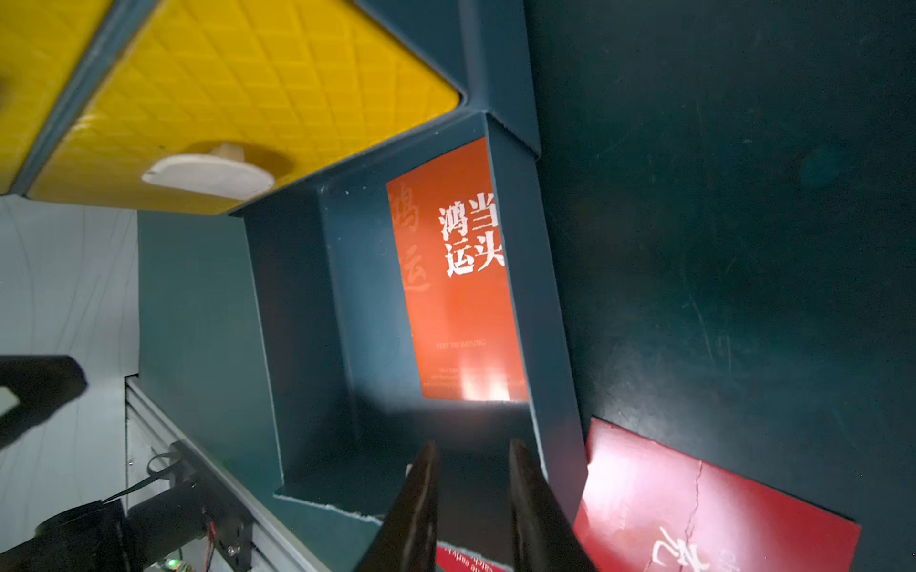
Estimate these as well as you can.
Prompt: Needed: the hand-frame displacement taking the fingertips to the flat white round knob at column 208, row 175.
Response: Left by 95 mm, then up by 68 mm, then forward by 58 mm

